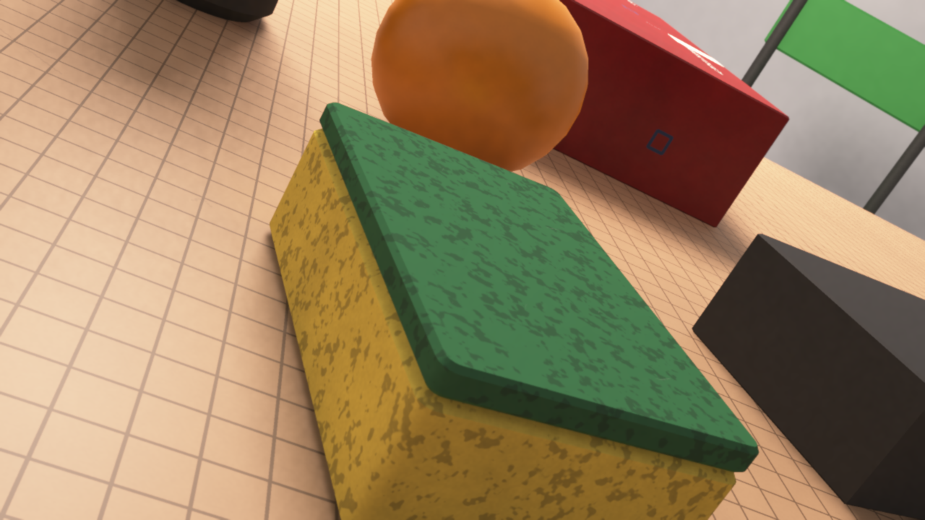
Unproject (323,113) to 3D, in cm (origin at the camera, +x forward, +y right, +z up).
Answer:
(21.8, -3.1, 3.3)

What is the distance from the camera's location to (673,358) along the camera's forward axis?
185mm

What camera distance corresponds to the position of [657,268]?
1.209ft

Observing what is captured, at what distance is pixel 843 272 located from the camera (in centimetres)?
32.1

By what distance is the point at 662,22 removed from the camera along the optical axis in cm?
61.4

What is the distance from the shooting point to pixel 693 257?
410 millimetres

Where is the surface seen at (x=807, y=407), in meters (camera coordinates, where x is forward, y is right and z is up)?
(0.277, 0.099, -0.042)

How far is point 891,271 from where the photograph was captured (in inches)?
25.04

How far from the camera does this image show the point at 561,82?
31.4 cm

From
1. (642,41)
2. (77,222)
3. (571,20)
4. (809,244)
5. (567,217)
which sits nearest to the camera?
(77,222)

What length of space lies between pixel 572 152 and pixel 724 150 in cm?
7.4

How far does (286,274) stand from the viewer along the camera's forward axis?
8.16 inches

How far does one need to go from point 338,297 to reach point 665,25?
0.475 meters

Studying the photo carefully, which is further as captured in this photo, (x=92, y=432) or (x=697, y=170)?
(x=697, y=170)

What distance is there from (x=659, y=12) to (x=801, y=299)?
277.5 centimetres

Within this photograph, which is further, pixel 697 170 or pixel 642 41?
pixel 697 170

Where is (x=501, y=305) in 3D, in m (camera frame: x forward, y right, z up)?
(0.165, 0.007, -0.008)

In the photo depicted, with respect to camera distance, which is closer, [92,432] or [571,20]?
[92,432]

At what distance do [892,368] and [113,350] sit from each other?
0.198 metres

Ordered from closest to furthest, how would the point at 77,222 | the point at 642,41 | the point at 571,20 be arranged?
1. the point at 77,222
2. the point at 571,20
3. the point at 642,41

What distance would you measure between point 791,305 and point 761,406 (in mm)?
32

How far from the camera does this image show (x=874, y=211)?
2.128 meters

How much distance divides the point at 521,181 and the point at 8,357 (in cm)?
12.8
